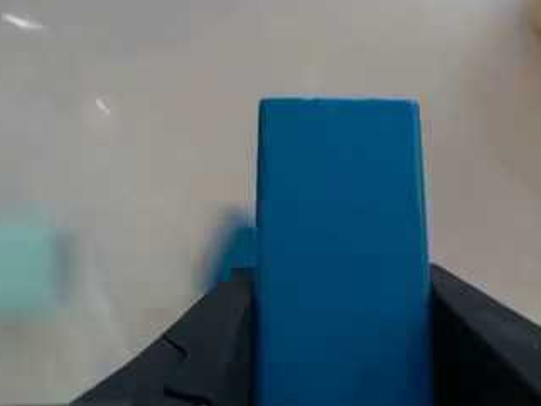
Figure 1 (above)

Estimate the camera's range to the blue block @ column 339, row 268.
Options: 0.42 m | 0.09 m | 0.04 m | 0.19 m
0.09 m

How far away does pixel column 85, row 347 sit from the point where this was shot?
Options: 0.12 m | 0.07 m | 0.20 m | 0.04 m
0.20 m

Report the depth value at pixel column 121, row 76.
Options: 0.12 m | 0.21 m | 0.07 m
0.21 m

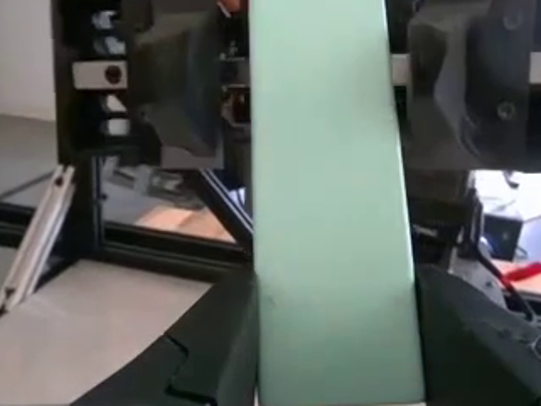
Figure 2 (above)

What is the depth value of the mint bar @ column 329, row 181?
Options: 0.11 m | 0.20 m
0.11 m

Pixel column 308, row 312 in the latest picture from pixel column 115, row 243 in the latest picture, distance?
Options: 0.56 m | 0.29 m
0.56 m

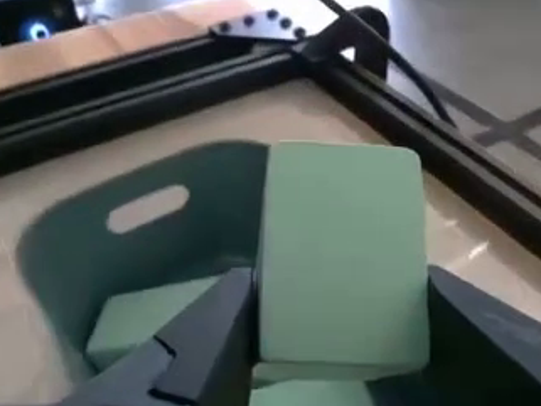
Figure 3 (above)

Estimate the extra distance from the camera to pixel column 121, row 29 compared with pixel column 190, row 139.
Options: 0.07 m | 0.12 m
0.12 m

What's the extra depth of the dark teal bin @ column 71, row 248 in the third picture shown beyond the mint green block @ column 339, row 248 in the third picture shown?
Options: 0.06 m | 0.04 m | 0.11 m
0.11 m

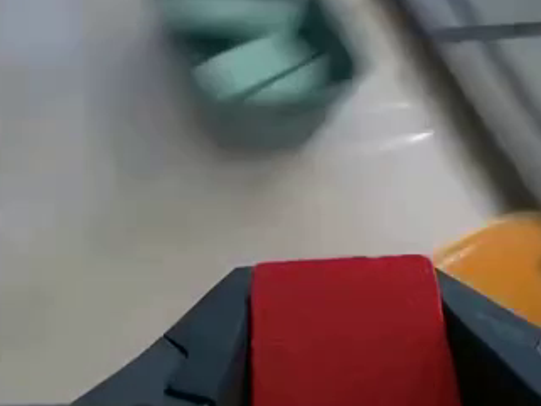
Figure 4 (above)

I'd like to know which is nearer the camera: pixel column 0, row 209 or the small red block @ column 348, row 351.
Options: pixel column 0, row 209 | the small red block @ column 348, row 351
the small red block @ column 348, row 351

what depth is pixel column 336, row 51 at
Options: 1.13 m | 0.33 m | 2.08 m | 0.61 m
0.33 m

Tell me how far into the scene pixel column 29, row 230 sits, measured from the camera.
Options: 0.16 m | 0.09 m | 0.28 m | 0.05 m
0.28 m

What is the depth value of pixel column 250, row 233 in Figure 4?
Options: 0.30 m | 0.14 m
0.30 m

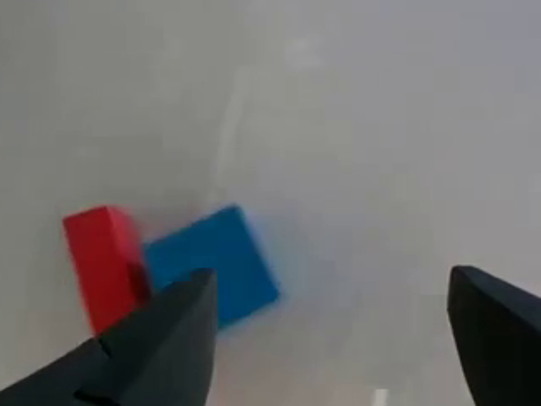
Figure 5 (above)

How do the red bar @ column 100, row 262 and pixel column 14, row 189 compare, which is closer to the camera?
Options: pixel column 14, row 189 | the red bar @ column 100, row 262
the red bar @ column 100, row 262

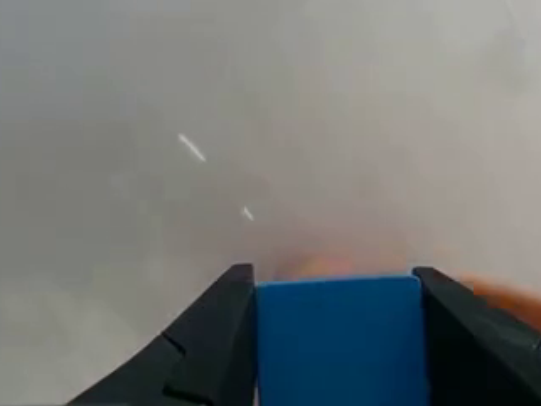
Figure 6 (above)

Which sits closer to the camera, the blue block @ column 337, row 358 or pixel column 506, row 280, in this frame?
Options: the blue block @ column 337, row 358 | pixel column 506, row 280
the blue block @ column 337, row 358

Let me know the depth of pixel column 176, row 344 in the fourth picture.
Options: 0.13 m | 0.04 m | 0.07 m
0.07 m

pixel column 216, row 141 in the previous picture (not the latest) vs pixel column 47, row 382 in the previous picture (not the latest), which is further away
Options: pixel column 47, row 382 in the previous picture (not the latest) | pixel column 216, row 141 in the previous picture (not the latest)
pixel column 216, row 141 in the previous picture (not the latest)

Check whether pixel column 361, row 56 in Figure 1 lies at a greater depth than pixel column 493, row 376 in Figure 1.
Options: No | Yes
Yes

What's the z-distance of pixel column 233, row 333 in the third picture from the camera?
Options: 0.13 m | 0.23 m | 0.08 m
0.08 m

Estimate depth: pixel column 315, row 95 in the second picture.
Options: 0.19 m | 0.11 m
0.11 m

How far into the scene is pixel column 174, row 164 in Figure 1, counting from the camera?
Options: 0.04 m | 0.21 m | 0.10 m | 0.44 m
0.21 m

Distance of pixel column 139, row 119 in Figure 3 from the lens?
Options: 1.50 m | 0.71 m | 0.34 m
0.34 m

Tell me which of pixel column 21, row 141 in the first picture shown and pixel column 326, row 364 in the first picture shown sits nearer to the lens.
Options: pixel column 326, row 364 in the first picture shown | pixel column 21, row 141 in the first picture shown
pixel column 326, row 364 in the first picture shown

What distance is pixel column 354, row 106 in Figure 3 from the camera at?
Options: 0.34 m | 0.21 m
0.34 m

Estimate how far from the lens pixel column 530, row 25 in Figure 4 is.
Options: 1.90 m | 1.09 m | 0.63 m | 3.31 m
1.90 m

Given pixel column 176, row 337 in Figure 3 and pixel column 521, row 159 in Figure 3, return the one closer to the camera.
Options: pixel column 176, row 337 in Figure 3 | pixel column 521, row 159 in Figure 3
pixel column 176, row 337 in Figure 3

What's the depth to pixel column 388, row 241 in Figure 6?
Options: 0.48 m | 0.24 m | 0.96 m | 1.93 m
0.24 m

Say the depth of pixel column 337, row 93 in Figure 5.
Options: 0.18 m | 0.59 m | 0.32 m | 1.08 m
0.18 m

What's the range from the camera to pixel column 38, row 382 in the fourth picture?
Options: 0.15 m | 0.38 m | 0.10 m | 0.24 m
0.24 m

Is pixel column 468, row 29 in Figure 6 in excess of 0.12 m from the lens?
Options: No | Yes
Yes

